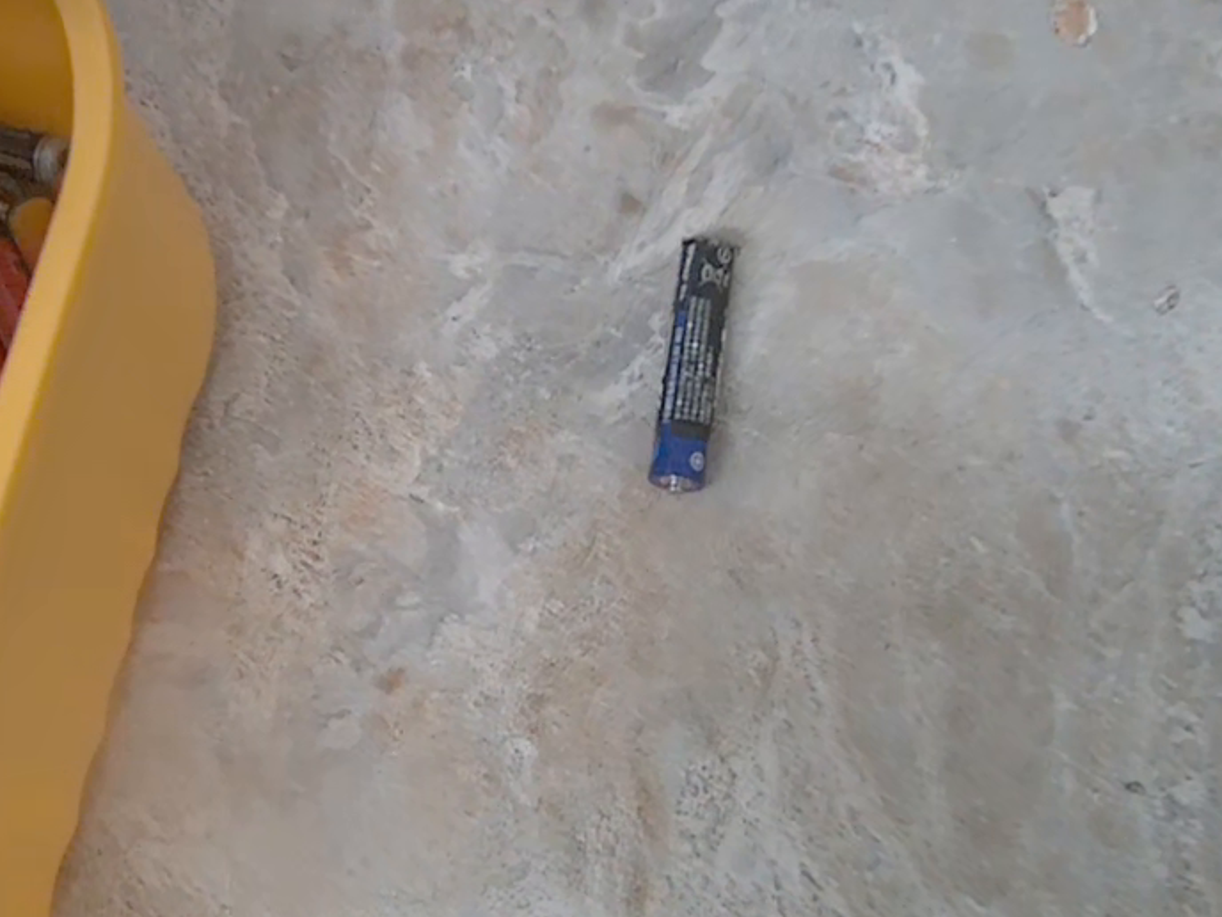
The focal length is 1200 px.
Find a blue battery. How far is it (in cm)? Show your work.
Location: (697, 317)
Opposite edges: (677, 491), (709, 239)
Span in the image = √((709 - 677)² + (491 - 239)²) = 254 px
Real span ≈ 4.4 cm
Distance from the camera = focal length · real span / span in the image = 1200 · 4.4 / 254 = 20.8 cm
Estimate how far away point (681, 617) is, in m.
0.211
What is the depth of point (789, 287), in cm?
22.1
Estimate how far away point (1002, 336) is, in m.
0.213
